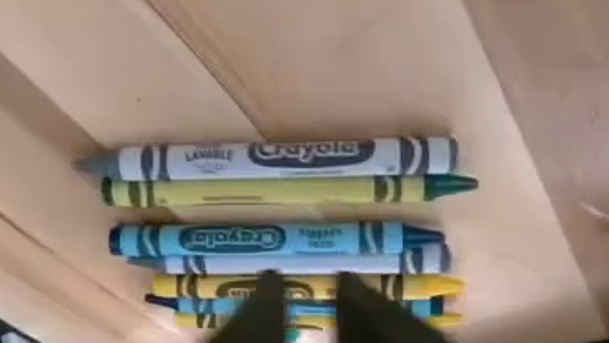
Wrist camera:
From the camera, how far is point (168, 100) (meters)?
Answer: around 0.126 meters
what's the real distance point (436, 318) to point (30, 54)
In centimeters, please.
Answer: around 13.9 centimeters
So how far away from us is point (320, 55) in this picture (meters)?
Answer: around 0.117 meters
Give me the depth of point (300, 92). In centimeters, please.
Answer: around 12.3 centimeters
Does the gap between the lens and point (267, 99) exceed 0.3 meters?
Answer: no
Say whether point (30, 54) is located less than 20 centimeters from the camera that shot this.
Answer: yes
